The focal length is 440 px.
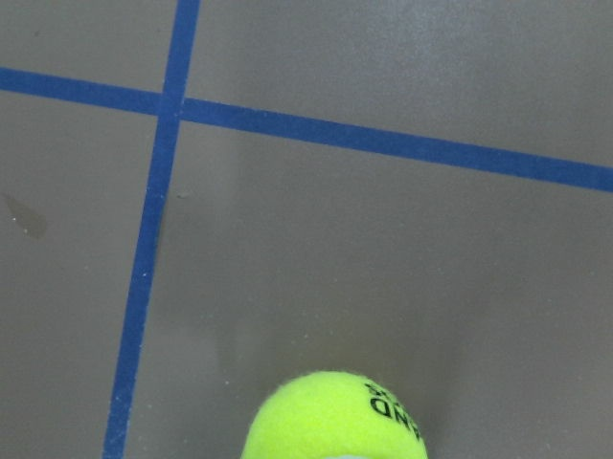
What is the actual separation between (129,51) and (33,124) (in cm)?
5.6

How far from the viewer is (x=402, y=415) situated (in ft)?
0.512

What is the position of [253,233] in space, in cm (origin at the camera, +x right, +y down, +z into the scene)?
(-2.4, 0.3, 19.5)

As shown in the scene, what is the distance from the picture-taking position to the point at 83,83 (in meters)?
0.197

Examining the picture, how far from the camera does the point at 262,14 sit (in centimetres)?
18.9

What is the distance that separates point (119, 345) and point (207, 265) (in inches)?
2.21

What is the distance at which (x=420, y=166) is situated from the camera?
0.188 meters

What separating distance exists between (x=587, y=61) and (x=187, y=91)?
6.64 inches

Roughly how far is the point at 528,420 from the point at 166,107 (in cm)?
20.9

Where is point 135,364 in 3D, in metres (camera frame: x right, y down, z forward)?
(-0.078, 0.063, 0.202)

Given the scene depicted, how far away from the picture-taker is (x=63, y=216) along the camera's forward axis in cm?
20.1

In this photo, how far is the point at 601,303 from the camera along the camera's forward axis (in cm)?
18.6

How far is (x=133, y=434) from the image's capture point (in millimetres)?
204

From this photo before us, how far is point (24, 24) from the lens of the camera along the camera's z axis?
19.7cm

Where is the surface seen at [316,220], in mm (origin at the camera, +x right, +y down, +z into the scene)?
(4, -3, 193)

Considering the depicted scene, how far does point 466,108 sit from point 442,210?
0.044 meters

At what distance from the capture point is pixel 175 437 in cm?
20.3

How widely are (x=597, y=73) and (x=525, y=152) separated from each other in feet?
0.141
